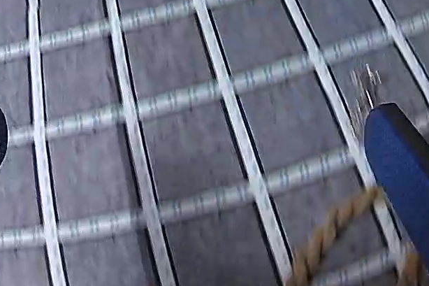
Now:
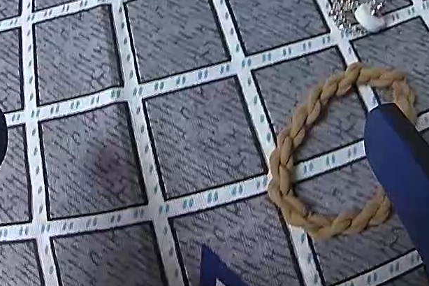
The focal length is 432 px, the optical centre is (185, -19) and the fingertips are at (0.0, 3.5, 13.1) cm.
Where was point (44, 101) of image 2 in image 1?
[62, 219]
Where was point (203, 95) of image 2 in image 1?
[222, 221]
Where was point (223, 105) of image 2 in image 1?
[241, 229]
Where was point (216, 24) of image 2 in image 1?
[233, 142]
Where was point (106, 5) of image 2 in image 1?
[121, 124]
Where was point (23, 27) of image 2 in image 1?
[36, 142]
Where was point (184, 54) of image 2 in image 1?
[201, 175]
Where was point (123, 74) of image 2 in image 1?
[140, 195]
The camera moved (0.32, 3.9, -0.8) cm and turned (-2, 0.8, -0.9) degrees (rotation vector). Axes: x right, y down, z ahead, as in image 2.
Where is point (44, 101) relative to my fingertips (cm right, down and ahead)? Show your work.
In image 1: (62, 219)
Lens distortion: too large to triangulate
Estimated depth ≈ 14.8 cm
Right of the camera ≈ -5.2 cm
Down from the camera ≈ 4.4 cm
From the fingertips = (right, down, depth) - fingertips = (-5.2, 4.4, 14.8) - (0.0, 3.5, 13.1) = (-5.2, 0.9, 1.7) cm
Between the fingers? no
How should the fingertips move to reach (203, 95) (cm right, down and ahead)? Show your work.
In image 1: (222, 221)
Lens distortion: too large to triangulate
Estimated depth ≈ 14.5 cm
Right of the camera = (x - centre x) · depth / focal length = (203 - 185) · 14.5 / 432 = 0.6 cm
Down from the camera = (y - centre y) · depth / focal length = (95 - (-19)) · 14.5 / 432 = 3.8 cm
From the fingertips = (right, down, depth) - fingertips = (0.6, 3.8, 14.5) - (0.0, 3.5, 13.1) = (0.6, 0.3, 1.4) cm
Between the fingers? maybe
